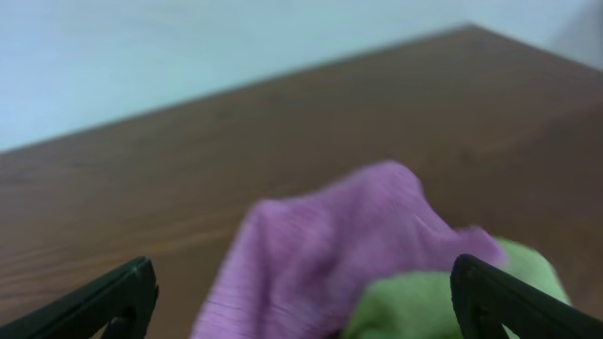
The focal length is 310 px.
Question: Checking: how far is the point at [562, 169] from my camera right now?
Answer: 31.8 centimetres

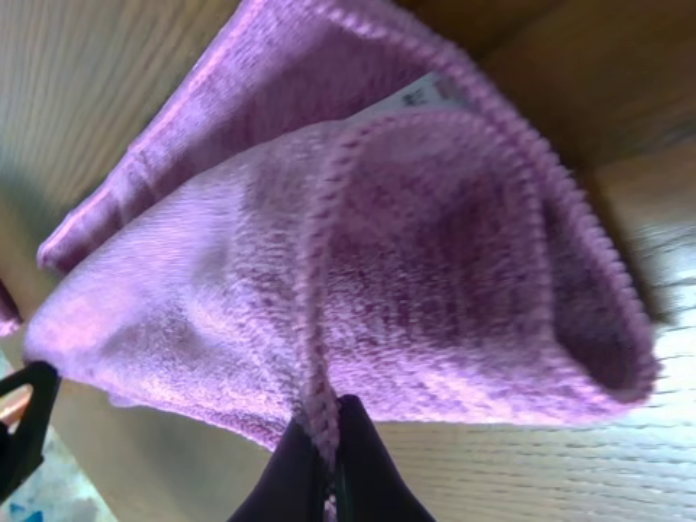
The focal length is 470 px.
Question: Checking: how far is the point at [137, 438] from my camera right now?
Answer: 43.3 centimetres

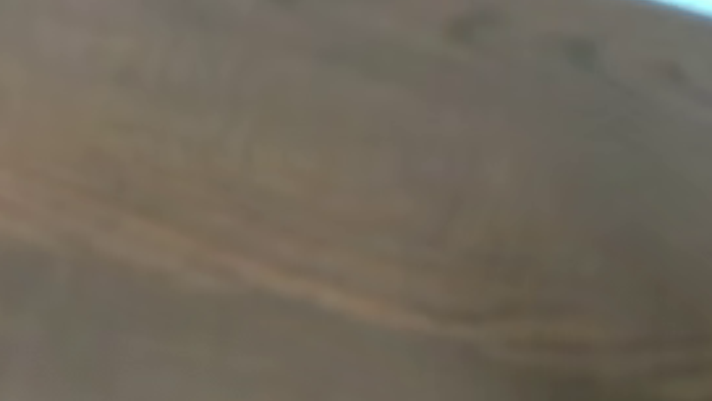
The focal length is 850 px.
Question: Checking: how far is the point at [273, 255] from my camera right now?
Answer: 52.7 centimetres

